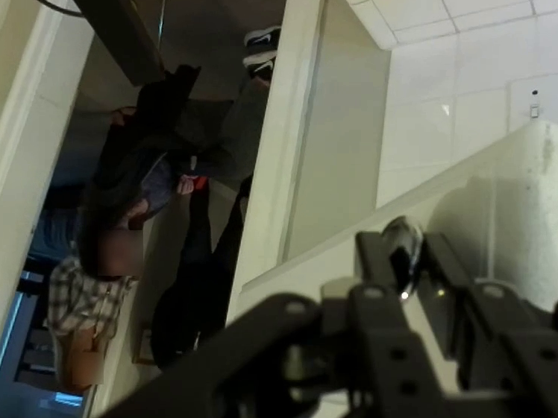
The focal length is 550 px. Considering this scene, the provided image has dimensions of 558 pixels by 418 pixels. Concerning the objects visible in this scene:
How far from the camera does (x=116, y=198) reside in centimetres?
232.9

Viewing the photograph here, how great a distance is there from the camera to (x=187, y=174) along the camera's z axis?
8.025ft

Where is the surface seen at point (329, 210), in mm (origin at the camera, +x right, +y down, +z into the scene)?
(81, 2, 873)

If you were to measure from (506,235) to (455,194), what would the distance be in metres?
0.030

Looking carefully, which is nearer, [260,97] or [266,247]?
[266,247]

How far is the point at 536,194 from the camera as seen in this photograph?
171mm

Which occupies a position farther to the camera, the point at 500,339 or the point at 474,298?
the point at 474,298

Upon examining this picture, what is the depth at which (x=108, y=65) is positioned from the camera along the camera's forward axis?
283.8 cm

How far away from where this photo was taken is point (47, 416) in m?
4.361

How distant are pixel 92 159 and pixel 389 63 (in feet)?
8.789

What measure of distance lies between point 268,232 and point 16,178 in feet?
3.080

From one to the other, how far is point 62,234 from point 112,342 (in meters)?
0.812

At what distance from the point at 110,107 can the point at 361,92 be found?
8.658 ft

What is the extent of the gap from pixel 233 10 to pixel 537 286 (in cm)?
240.6

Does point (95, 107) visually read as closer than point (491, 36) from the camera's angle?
No

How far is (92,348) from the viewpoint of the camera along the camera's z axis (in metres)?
3.184

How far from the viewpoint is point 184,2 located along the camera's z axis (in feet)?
7.816

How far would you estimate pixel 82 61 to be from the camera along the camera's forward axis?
173.6 centimetres

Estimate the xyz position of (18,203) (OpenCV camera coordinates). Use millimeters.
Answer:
(-712, -14, 1531)

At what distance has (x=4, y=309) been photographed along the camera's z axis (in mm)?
1483

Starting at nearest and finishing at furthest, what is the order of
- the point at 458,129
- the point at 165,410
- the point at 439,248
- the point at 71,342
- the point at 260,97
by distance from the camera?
the point at 165,410 → the point at 439,248 → the point at 458,129 → the point at 260,97 → the point at 71,342

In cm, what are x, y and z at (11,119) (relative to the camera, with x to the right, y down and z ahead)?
(-75.8, -25.5, 159.0)

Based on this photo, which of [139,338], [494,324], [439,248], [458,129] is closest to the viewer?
[494,324]
